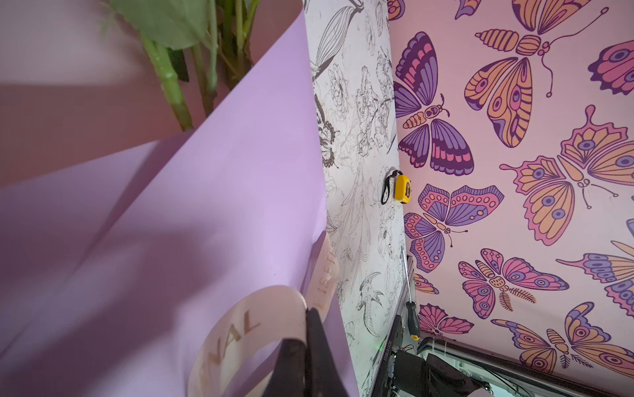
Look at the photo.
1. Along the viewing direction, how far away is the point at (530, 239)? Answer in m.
0.517 m
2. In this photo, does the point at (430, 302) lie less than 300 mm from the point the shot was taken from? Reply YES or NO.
NO
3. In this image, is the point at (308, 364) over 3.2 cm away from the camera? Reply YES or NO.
YES
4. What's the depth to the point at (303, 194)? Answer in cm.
16.1 cm
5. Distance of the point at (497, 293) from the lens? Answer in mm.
593 mm
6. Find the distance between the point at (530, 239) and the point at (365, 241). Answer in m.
0.452 m
